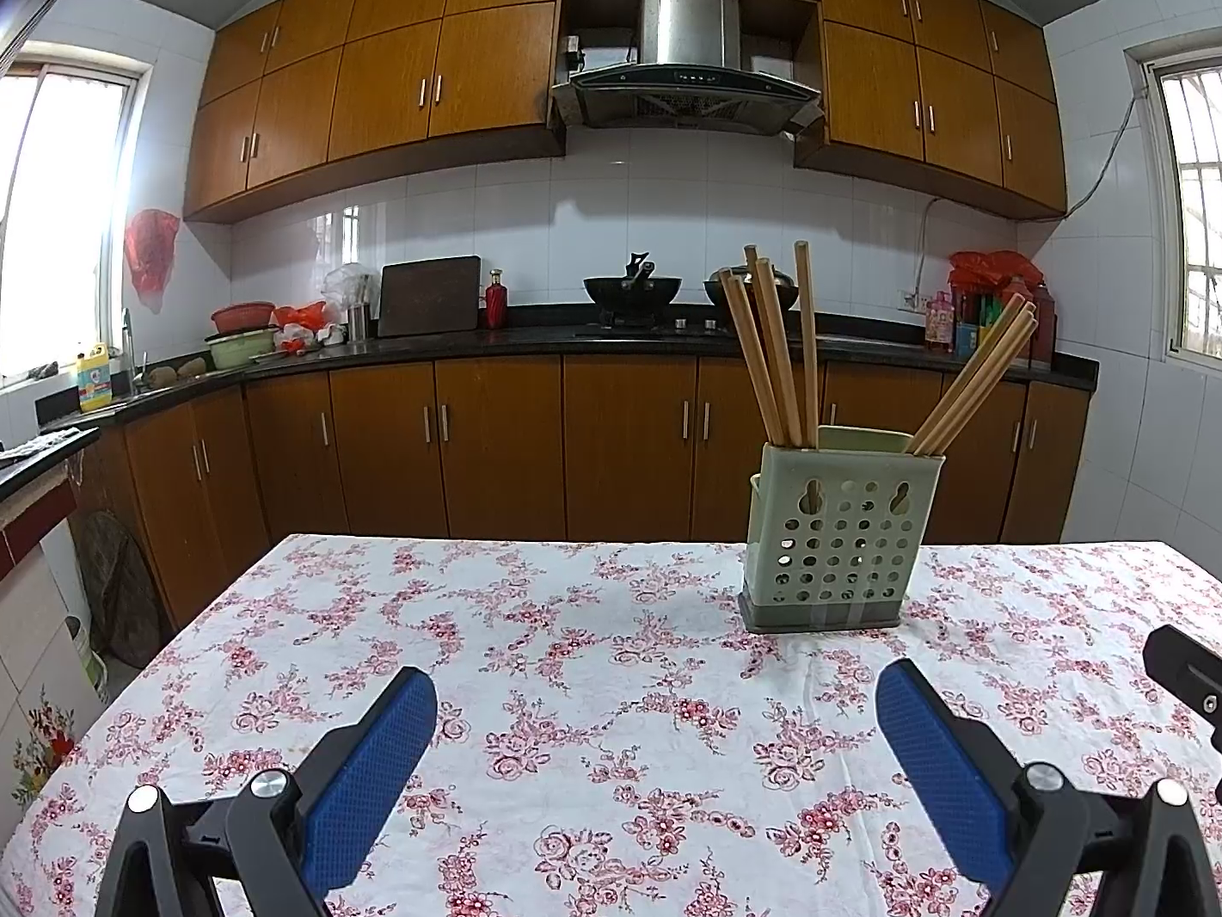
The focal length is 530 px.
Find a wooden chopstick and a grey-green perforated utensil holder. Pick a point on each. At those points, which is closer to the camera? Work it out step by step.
Wooden chopstick: at (742, 316), depth ≈ 27.3 cm
Grey-green perforated utensil holder: at (838, 518), depth ≈ 35.0 cm
Comparison: 27.3 < 35.0
Answer: wooden chopstick
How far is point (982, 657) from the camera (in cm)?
34.7
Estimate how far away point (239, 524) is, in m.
1.376
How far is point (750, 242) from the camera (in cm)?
182.3
